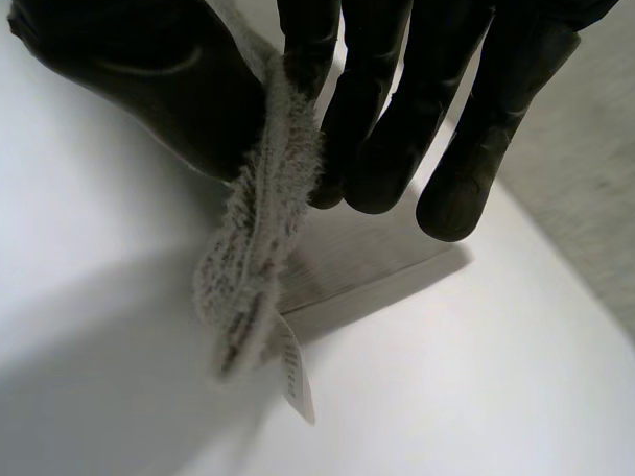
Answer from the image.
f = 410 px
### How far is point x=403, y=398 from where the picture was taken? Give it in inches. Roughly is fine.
~10 in

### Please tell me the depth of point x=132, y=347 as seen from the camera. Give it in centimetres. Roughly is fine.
~18 cm

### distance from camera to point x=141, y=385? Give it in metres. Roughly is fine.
~0.17 m

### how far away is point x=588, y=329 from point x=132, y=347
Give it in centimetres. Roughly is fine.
~55 cm

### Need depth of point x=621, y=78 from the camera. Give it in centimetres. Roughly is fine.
~53 cm

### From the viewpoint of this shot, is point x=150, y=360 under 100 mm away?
no

